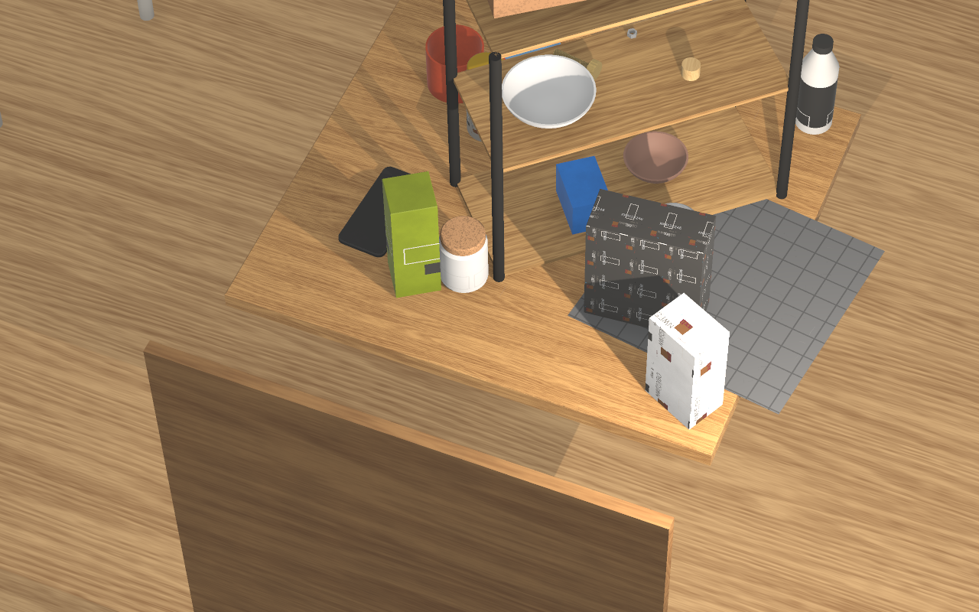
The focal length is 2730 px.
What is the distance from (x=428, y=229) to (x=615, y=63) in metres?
0.36

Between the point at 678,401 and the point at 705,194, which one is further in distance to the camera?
the point at 705,194

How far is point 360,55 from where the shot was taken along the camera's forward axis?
5.21 metres

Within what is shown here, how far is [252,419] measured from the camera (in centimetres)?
375.8

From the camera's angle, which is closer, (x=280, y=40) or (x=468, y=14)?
(x=468, y=14)

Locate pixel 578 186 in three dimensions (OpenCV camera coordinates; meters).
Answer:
(0.129, -0.174, 3.964)

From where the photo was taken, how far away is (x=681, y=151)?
405.5 centimetres

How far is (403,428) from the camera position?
3.65 meters

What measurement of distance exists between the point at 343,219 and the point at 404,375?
77.8cm

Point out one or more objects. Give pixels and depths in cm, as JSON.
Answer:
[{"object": "bowl", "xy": [548, 91], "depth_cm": 384.1}, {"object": "jar", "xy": [463, 254], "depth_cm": 386.2}]

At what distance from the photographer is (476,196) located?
4.03 metres

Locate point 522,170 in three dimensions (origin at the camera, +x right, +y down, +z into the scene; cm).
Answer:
(4.8, -20.1, 406.3)

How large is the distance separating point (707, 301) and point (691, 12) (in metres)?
0.42

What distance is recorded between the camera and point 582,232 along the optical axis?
3990mm

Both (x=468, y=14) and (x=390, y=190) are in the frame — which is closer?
(x=390, y=190)

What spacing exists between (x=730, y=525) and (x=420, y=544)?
2.886 ft

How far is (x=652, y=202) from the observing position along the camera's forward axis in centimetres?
377.6

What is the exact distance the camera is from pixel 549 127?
3.77 meters
